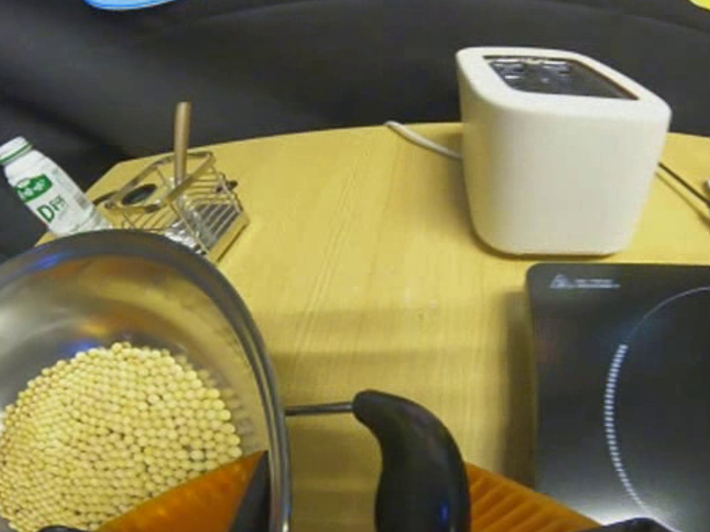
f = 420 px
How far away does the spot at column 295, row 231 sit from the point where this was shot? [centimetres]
Around 40.9 centimetres.

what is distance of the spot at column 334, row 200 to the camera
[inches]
Around 17.2 inches.

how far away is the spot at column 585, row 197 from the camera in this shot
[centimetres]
Around 24.4 centimetres.

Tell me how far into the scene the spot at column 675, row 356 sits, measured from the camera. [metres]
Around 0.168 metres.

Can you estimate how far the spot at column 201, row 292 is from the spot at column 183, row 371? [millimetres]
Around 63 millimetres.

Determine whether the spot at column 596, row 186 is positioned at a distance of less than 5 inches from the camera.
No.

